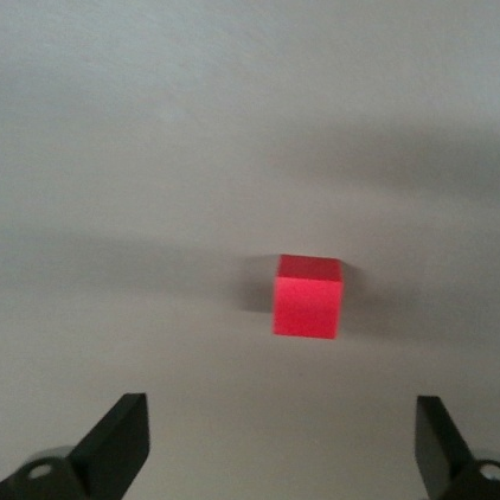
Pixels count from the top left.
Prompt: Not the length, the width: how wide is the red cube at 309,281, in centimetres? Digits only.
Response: 3.2

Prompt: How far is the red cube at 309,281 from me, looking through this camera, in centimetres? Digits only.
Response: 22.0

